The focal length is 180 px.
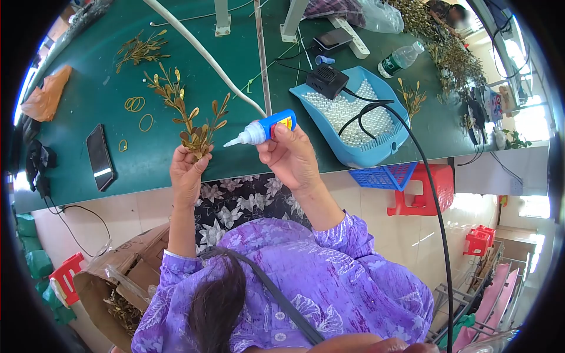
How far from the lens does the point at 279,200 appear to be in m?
0.558

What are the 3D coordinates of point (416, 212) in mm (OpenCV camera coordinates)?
(1046, 283, 1176)

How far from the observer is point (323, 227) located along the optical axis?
0.299 m

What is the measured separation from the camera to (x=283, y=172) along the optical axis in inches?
10.67

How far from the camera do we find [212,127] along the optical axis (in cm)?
27.2

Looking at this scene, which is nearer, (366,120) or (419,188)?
(366,120)

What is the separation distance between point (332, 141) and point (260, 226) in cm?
25.4

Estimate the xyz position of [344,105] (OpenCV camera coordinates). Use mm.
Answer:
(136, -172, 393)

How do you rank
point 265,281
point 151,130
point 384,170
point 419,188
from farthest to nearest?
point 419,188 > point 384,170 > point 151,130 > point 265,281

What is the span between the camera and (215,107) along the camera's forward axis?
24.7cm

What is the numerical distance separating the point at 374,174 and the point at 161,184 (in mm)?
1072

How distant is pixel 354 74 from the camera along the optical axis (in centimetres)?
42.5

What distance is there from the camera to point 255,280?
9.42 inches

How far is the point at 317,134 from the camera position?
0.389 meters

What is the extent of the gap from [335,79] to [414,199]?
5.581 feet

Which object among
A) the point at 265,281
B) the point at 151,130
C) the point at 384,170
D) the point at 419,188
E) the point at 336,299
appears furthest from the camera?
the point at 419,188

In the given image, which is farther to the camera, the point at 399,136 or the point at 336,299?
the point at 399,136

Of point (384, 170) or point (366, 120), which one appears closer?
point (366, 120)

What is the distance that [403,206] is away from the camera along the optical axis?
1.278 m

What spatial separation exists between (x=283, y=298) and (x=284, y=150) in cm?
21.0

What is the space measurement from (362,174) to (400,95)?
76.9cm

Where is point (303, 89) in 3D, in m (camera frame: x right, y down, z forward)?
(0.037, -0.201, 0.380)

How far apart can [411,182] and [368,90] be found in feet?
4.787
